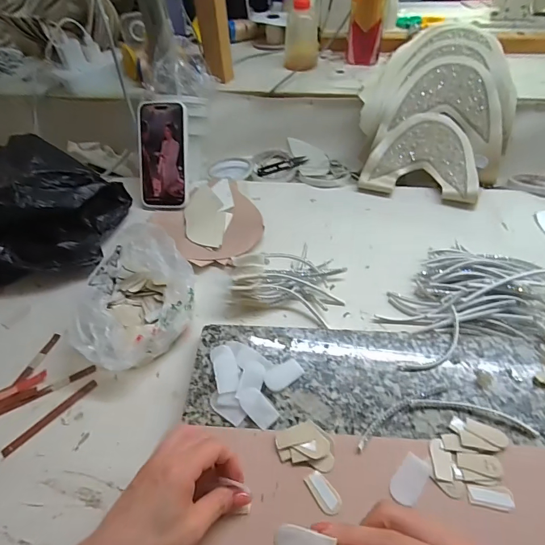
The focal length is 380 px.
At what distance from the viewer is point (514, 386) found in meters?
0.401

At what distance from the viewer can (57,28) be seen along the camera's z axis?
73.8 cm

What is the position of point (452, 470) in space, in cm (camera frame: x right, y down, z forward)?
(16.4, 18.1, 35.0)

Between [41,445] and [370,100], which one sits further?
[370,100]

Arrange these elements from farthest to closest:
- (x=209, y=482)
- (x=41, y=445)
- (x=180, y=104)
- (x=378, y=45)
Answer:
(x=378, y=45)
(x=180, y=104)
(x=41, y=445)
(x=209, y=482)

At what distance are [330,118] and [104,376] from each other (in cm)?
56.7

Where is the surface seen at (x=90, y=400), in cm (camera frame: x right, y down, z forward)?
(-20.8, 14.6, 43.8)

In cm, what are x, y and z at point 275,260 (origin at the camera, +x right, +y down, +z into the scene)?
(0.4, -1.7, 56.2)

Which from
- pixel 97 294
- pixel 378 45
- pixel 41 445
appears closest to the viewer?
pixel 41 445

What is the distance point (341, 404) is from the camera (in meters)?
0.397

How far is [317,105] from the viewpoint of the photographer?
704 millimetres

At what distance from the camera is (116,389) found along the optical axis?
44.6 centimetres

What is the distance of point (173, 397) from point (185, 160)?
37.5cm

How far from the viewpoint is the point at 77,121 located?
0.788m

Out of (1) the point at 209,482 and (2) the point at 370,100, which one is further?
(2) the point at 370,100

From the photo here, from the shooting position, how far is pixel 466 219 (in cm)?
59.7

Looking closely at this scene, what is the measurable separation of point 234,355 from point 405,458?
198mm

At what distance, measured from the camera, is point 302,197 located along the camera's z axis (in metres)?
0.656

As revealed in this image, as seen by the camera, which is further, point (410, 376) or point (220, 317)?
point (220, 317)

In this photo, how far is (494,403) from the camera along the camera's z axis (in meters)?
0.390

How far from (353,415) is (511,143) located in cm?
57.2

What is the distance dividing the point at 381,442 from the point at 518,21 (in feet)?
3.019

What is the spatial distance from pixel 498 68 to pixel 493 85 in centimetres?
3.6
